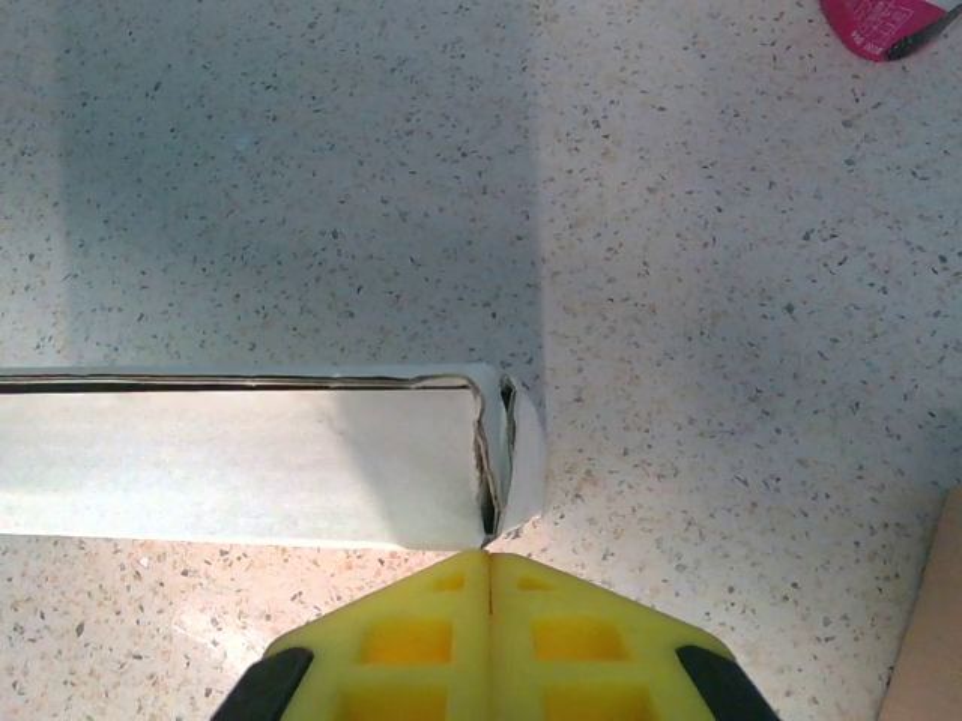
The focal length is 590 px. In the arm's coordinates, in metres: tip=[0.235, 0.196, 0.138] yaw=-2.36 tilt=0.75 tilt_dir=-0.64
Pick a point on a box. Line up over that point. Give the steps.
Box: pixel (396, 457)
Spot straight below the gripper: (540, 558)
Offset right in the picture ≈ -0.016 m
Offset up in the picture ≈ 0.020 m
Picture right, in the arm's axes = (cos(yaw), sin(yaw)) = (cos(-2.36), sin(-2.36)) = (-0.710, -0.704)
Picture up, in the arm's axes = (-sin(yaw), cos(yaw)) = (0.704, -0.710)
Move = offset right × picture right + offset up × picture up = -0.016 × (-0.710, -0.704) + 0.020 × (0.704, -0.710) = (0.025, -0.003) m
Goal = tip + move = (0.235, 0.196) + (0.025, -0.003) = (0.260, 0.193) m
Distance to move = √(0.025² + (-0.003)²) = 0.025 m
Already lined up (within 0.02 m)? 0.025 ≥ 0.02, so no
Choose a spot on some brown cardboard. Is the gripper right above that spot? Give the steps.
Brown cardboard: pixel (926, 679)
Spot straight below the gripper: (540, 558)
Offset right in the picture ≈ 0.115 m
Offset up in the picture ≈ -0.036 m
Picture right, in the arm's axes = (cos(yaw), sin(yaw)) = (cos(-2.36), sin(-2.36)) = (-0.710, -0.704)
Picture up, in the arm's axes = (-sin(yaw), cos(yaw)) = (0.704, -0.710)
Move = offset right × picture right + offset up × picture up = 0.115 × (-0.710, -0.704) + (-0.036) × (0.704, -0.710) = (-0.107, -0.055) m
Goal = tip + move = (0.235, 0.196) + (-0.107, -0.055) = (0.128, 0.141) m
Distance to move = √((-0.107)² + (-0.055)²) = 0.120 m
Lined up (within 0.02 m)? 0.120 ≥ 0.02, so no
